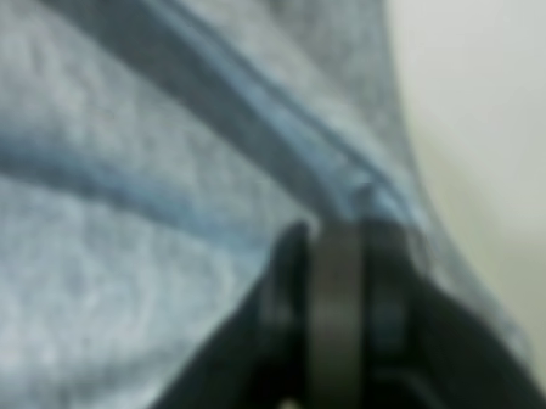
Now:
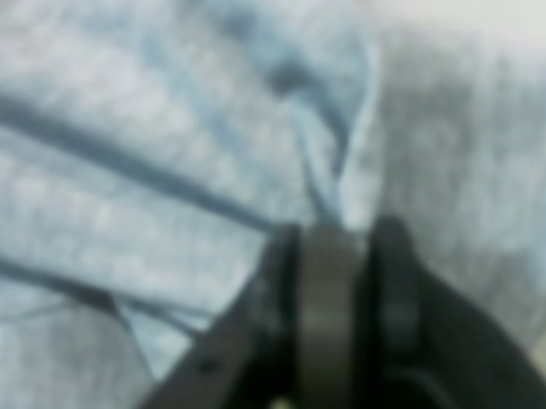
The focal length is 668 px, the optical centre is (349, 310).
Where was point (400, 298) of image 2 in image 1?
on the gripper
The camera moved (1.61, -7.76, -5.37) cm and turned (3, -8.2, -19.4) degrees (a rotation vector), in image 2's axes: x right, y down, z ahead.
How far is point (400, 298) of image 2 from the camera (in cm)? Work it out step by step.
In image 1: it moves with the camera, so can't triangulate
Estimated depth ≈ 9.0 cm
